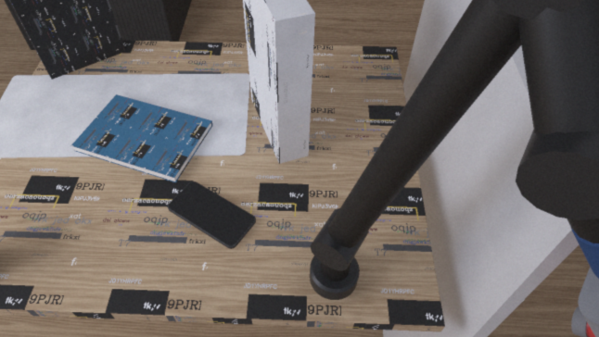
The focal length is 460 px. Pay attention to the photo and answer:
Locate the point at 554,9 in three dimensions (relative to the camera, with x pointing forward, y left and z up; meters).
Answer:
(0.254, -0.140, 0.087)

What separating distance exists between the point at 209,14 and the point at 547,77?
232.8 centimetres

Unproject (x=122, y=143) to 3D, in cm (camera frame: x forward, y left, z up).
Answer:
(86.2, 33.5, 4.6)

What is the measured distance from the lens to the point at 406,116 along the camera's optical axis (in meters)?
0.388

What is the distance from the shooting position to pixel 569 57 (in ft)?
0.850

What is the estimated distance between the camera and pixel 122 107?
3.021ft

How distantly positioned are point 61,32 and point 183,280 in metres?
0.594

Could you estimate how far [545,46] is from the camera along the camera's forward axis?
264 millimetres

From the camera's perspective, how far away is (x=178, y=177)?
83.3 cm

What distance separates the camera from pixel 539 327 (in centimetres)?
140.6

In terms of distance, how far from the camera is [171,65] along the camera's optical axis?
1.031 m

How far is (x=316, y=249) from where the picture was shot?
2.018 feet

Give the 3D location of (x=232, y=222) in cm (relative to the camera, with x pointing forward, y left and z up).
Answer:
(77.1, 11.4, -9.1)

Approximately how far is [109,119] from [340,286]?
1.828 ft

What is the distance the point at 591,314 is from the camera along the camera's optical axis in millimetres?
354

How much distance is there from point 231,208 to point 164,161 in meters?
0.162

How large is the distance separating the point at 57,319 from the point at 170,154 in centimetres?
87.7
